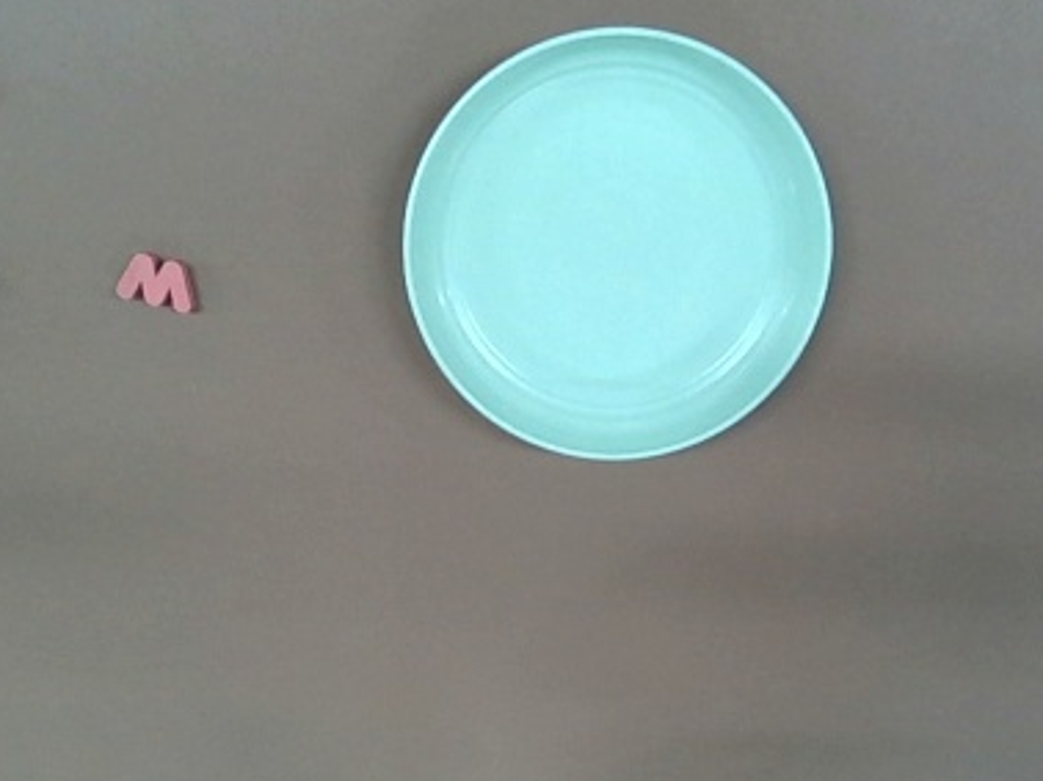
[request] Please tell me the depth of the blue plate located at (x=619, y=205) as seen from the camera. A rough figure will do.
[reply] Approx. 50 cm
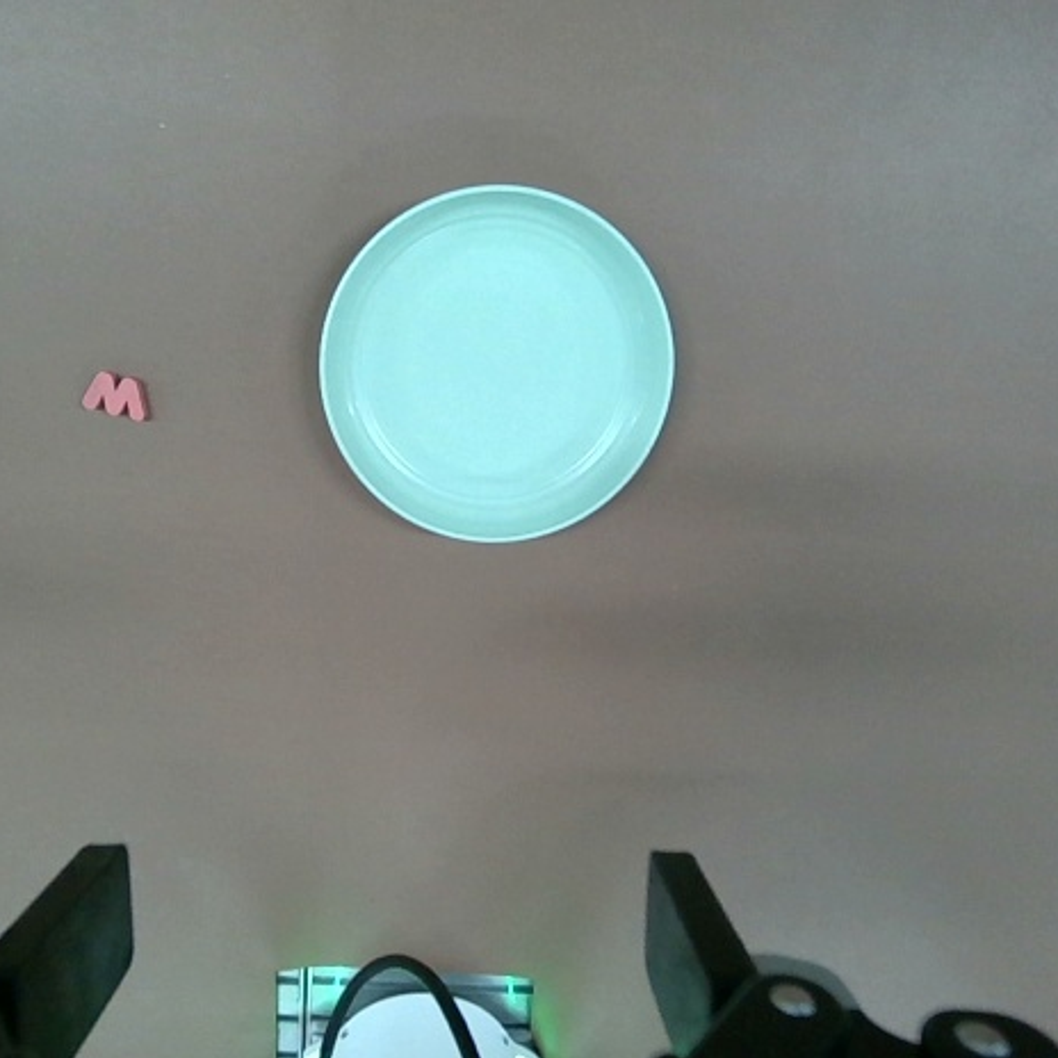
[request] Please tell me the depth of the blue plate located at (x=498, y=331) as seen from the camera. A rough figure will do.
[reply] Approx. 50 cm
